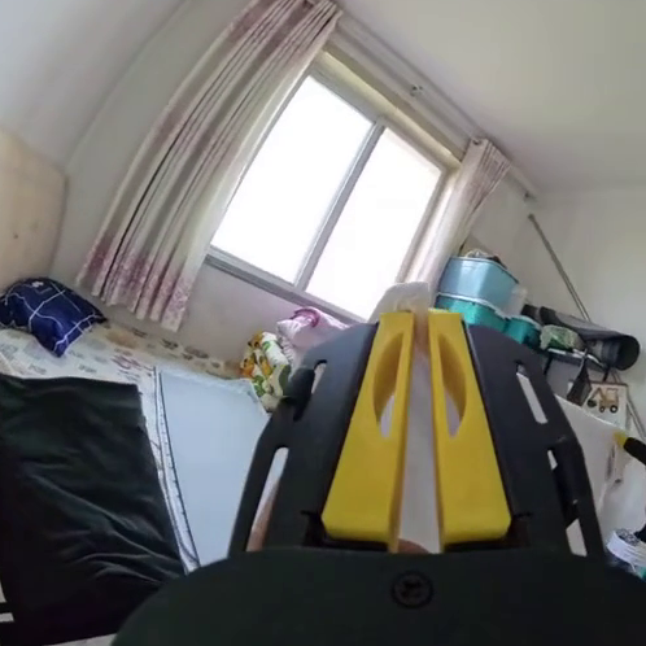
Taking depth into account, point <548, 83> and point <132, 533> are 9.4 ft apart.
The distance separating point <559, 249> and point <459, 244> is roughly 3.3 ft.
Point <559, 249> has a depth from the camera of 8.9 ft.
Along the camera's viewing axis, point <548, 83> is 5.8 ft out.
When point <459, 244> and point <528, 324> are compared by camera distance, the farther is point <459, 244>.
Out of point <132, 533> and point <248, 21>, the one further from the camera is point <248, 21>.
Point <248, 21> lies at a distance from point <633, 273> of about 10.9 ft.
